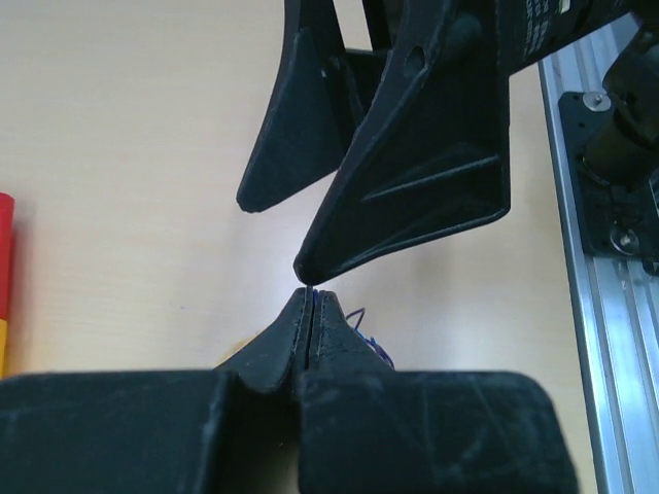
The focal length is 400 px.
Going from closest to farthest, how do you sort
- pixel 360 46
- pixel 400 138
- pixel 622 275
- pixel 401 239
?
1. pixel 400 138
2. pixel 401 239
3. pixel 622 275
4. pixel 360 46

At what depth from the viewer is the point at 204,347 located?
1.092 feet

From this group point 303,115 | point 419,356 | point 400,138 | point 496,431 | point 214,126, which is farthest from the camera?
point 214,126

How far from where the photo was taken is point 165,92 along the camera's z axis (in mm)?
461

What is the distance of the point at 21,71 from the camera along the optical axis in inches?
18.78

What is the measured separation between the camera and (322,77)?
0.184 metres

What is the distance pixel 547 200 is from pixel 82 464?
1.431 feet

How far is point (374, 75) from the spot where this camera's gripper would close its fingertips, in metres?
0.106

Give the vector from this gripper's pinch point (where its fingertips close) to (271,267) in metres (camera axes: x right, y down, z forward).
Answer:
(-0.049, -0.003, 0.215)

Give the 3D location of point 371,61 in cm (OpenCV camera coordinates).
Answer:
(1.7, -8.6, 18.0)

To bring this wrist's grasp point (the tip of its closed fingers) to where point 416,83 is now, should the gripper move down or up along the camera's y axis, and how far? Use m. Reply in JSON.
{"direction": "up", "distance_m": 0.064}

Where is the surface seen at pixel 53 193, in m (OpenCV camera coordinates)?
(-0.280, -0.059, 0.400)

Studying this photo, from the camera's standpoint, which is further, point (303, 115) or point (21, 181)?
point (21, 181)

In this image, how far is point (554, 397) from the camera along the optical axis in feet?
1.029

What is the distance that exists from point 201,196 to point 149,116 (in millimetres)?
128

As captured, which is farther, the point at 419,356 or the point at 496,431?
the point at 419,356

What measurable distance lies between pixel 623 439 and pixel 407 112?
0.322 meters

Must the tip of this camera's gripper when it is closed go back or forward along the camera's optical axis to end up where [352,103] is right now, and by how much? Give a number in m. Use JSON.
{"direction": "forward", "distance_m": 0.047}

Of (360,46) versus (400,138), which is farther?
(360,46)

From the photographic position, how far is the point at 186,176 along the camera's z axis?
40.8 centimetres

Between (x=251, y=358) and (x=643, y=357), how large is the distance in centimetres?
37.0

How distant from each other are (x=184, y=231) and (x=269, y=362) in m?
0.329

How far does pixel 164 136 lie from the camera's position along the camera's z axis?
43.2cm

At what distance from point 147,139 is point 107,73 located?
0.405ft

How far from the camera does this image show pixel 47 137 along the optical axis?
43.2cm

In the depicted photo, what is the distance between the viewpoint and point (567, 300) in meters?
0.349

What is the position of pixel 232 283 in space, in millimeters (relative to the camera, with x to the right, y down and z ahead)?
(-89, 27, 358)
